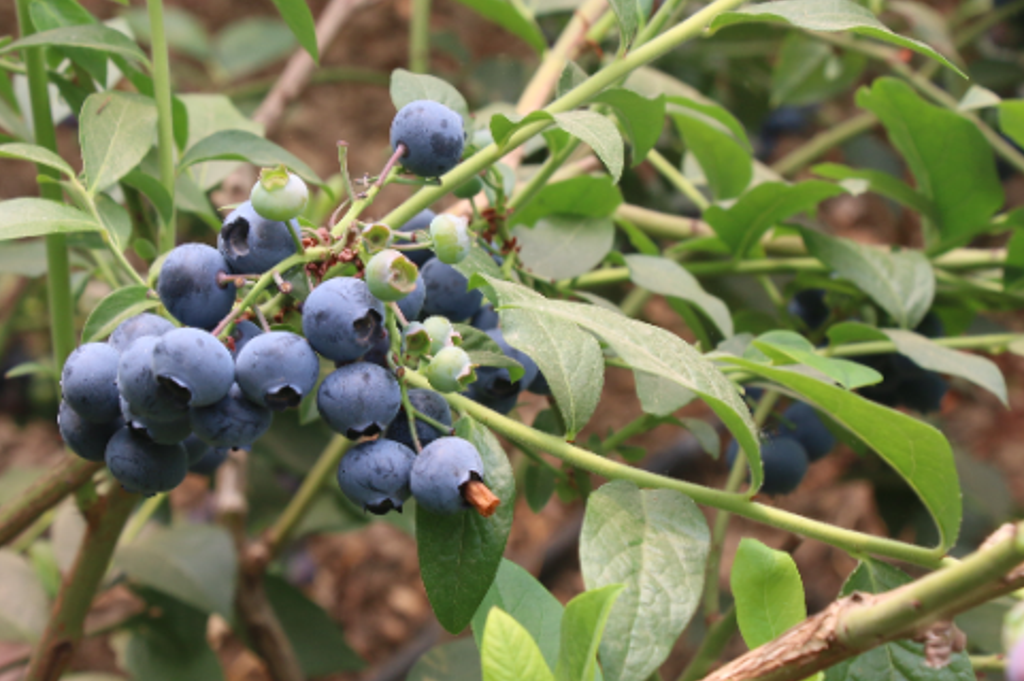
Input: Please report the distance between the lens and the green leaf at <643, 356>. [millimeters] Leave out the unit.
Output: 285
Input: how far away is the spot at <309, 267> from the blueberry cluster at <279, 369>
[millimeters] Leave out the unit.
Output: 29
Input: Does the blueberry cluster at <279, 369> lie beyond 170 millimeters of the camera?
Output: Yes.
